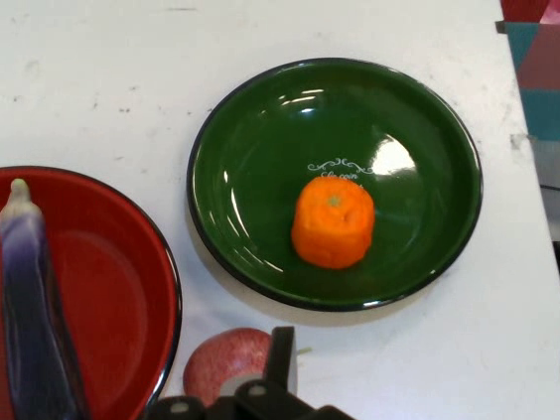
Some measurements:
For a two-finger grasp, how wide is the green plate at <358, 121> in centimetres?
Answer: Just about 22.2 cm.
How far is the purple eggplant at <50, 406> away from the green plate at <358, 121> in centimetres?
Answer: 31.8 cm
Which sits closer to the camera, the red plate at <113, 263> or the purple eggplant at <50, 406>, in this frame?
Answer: The purple eggplant, it seems.
